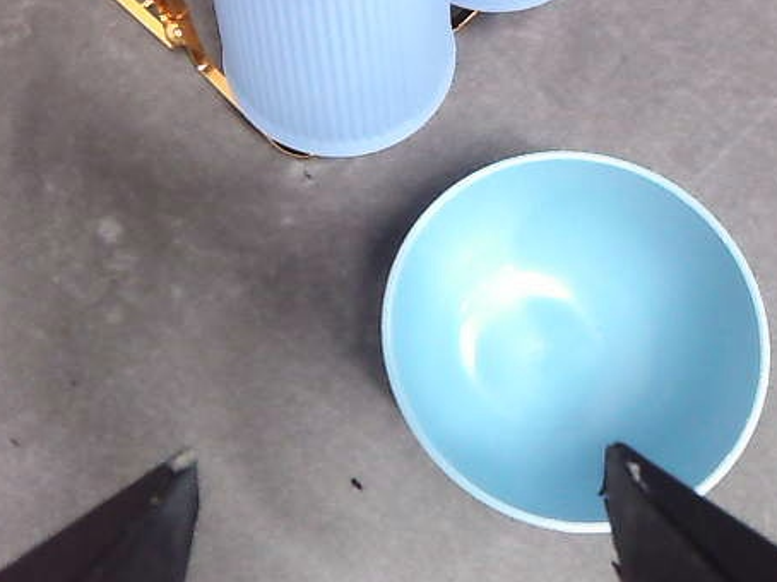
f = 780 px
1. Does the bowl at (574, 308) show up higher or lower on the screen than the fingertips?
higher
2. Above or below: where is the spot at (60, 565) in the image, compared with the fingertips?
below
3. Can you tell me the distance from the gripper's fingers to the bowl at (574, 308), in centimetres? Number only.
19.2
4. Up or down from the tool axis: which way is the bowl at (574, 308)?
down
